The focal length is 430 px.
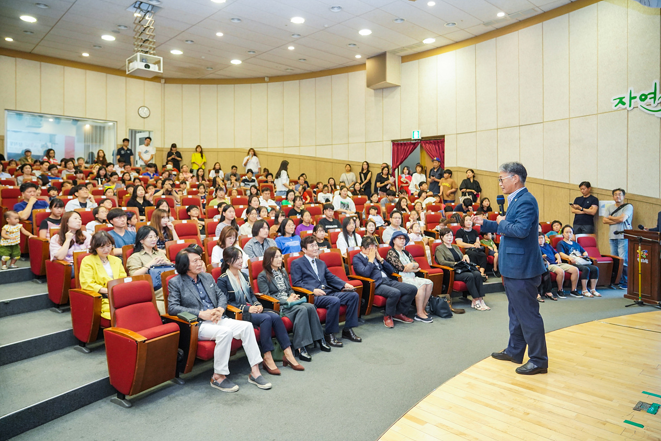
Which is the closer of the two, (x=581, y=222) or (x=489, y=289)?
(x=489, y=289)

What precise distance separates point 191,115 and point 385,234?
8.80 meters

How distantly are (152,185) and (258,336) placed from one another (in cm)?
507

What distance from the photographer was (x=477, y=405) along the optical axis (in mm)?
2557

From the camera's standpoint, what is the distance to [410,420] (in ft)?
8.05

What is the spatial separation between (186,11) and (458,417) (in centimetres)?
775

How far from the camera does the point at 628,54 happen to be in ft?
22.4

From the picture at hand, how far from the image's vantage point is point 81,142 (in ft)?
37.1

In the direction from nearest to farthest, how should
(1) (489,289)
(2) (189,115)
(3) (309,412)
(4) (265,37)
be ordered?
1. (3) (309,412)
2. (1) (489,289)
3. (4) (265,37)
4. (2) (189,115)

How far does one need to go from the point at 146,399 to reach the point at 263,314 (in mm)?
996

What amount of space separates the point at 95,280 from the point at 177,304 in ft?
2.50

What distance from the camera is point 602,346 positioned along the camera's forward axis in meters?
3.44

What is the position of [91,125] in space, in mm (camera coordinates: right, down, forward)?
(-6331, -2524, 11453)

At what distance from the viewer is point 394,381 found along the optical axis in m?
3.18

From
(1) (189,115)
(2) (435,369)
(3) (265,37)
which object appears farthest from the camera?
(1) (189,115)

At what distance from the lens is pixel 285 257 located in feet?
14.3

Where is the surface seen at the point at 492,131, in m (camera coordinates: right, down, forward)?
(3.31, -1.83, 8.83)

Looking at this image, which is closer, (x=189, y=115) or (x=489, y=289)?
(x=489, y=289)

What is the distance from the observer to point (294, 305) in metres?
3.75

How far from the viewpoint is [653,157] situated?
6570mm

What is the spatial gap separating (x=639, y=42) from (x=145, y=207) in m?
7.83

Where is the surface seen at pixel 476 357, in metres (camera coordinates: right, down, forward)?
(1.24, 1.15, 3.65)

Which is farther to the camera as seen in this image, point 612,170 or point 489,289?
point 612,170
